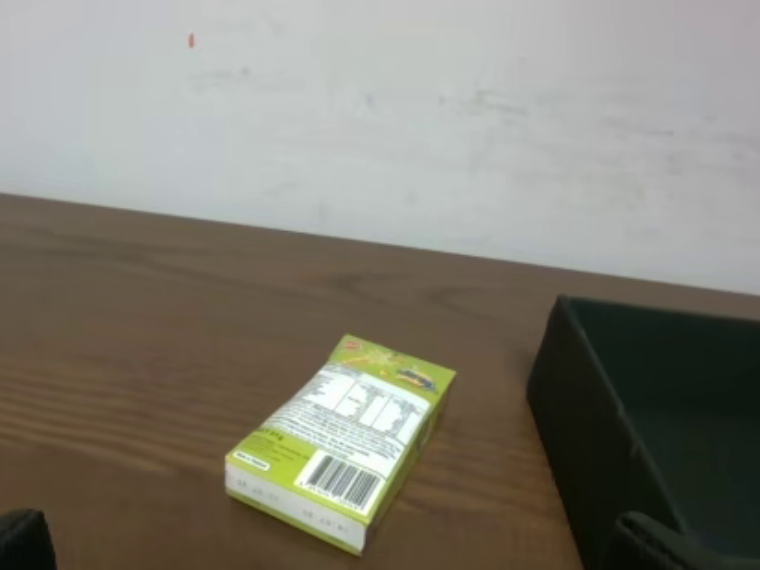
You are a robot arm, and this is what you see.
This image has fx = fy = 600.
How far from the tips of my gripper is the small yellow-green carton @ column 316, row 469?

198 mm.

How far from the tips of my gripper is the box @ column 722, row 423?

414 mm.

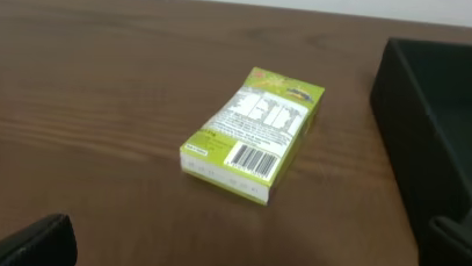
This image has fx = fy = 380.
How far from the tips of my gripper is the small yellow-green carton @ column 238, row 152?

198 mm.

